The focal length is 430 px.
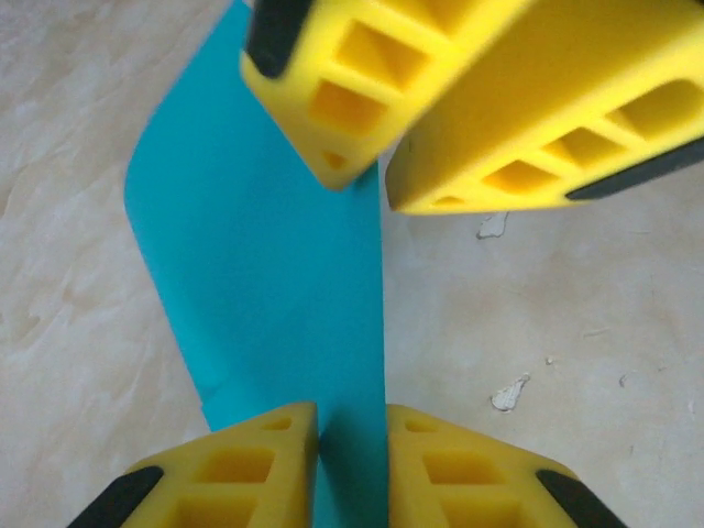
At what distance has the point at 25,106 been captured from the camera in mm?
251

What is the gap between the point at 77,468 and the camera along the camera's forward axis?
0.14 meters

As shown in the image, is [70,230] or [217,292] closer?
[217,292]

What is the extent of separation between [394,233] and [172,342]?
0.285 ft

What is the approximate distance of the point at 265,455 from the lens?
0.231ft

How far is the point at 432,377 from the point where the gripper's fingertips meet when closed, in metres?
0.04

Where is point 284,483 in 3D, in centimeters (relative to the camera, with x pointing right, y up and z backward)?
(-0.9, -3.1, -6.1)

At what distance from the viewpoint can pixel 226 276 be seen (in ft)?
0.48

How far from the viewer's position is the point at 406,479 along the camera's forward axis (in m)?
0.06

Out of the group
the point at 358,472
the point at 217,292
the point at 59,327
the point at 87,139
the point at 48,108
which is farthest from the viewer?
the point at 48,108

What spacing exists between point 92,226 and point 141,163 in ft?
0.12

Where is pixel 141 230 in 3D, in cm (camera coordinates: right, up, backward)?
(-8.4, 1.5, -17.8)

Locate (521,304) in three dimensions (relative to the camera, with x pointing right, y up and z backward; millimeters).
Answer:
(51, -10, -123)

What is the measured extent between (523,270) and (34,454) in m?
0.18

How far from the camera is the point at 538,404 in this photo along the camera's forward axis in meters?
0.11

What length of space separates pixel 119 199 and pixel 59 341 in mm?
65

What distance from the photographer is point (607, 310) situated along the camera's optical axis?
0.381 ft

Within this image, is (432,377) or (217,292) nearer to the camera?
(432,377)

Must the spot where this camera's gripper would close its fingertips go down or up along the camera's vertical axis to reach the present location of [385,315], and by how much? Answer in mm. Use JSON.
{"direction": "up", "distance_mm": 20}

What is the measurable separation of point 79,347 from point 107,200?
0.224 feet

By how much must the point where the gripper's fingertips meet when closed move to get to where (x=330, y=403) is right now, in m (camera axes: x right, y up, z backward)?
(-0.004, 0.004, -0.003)

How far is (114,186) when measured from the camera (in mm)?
197

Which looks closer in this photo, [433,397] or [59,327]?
[433,397]

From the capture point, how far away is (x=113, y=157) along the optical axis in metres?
0.21

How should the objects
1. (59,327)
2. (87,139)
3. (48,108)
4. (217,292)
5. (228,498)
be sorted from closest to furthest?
(228,498) < (217,292) < (59,327) < (87,139) < (48,108)

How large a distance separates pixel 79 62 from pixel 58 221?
0.12 m

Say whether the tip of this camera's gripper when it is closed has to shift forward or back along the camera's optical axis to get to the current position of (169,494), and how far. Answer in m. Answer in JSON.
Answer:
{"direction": "back", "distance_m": 0.036}
